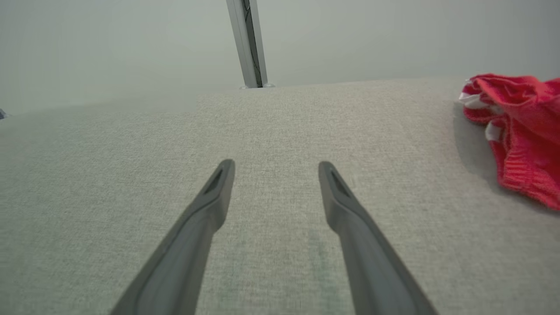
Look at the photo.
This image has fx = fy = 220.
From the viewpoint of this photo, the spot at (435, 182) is 16 cm away.
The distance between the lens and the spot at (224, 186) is 9 cm.
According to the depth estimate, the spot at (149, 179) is 20 cm from the camera.
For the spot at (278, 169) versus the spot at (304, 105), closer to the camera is the spot at (278, 169).
